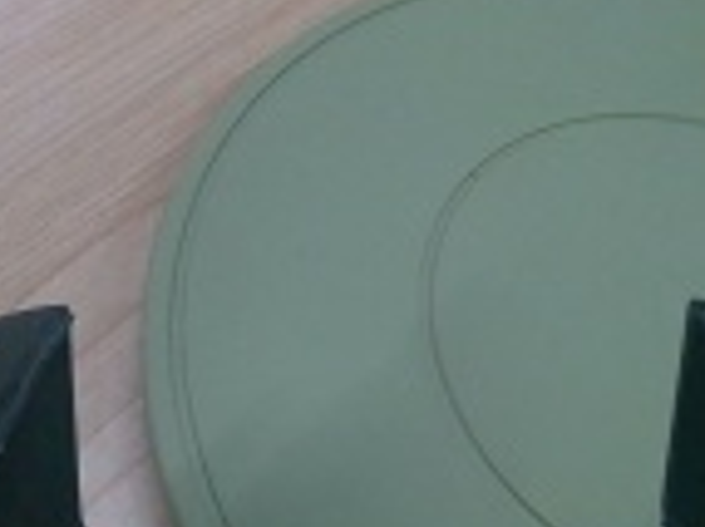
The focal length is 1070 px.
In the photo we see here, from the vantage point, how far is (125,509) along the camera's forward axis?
143 mm

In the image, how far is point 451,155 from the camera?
178mm

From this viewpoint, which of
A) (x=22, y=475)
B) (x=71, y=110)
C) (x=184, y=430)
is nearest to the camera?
(x=22, y=475)

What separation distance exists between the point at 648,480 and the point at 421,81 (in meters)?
0.077

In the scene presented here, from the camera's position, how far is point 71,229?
0.553 ft

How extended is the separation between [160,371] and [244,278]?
0.020 m

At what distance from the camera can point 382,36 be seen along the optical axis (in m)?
0.192

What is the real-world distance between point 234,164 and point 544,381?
0.059 metres

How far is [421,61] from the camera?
0.190 metres

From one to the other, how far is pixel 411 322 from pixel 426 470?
24 millimetres

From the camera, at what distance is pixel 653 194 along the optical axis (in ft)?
0.590

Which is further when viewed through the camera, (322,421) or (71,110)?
(71,110)

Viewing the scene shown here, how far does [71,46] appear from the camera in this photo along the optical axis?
191 mm

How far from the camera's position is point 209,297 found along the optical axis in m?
0.158

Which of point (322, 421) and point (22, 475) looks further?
point (322, 421)

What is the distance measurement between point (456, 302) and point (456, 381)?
0.044 feet

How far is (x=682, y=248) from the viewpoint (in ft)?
0.572

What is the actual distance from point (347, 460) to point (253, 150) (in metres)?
0.056

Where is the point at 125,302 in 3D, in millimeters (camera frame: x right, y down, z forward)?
(-35, 6, 162)

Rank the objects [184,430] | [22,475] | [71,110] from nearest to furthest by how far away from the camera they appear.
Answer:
[22,475], [184,430], [71,110]

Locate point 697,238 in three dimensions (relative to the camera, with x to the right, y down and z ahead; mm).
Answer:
(55, -4, 176)

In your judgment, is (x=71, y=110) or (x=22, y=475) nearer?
(x=22, y=475)

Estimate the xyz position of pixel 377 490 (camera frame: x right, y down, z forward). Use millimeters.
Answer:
(3, 30, 142)
